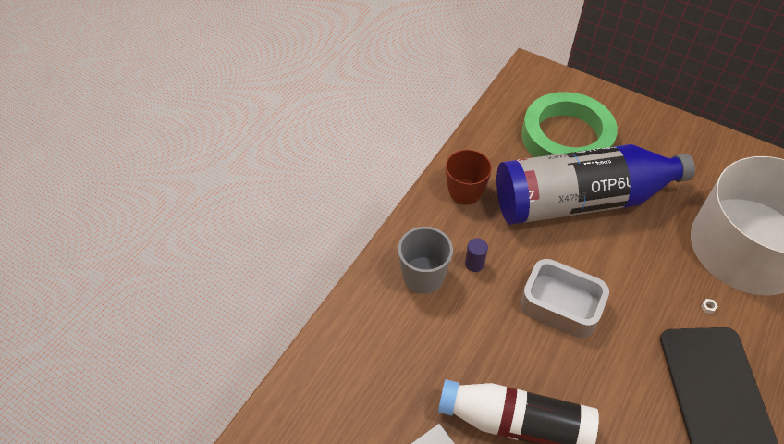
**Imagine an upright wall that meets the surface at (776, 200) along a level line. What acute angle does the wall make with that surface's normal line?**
89 degrees

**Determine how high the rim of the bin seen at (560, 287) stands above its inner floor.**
0.8 inches

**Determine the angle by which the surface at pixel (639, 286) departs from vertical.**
90 degrees

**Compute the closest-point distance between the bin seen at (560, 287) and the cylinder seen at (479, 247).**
1.9 inches

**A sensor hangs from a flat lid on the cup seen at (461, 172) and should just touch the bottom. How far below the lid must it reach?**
1.7 inches

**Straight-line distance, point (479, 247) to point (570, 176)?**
4.9 inches

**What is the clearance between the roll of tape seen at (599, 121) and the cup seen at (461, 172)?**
3.0 inches

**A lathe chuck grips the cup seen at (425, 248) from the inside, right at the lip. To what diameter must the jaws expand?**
1.9 inches

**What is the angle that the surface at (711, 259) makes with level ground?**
89 degrees

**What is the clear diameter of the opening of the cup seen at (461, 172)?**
1.9 inches

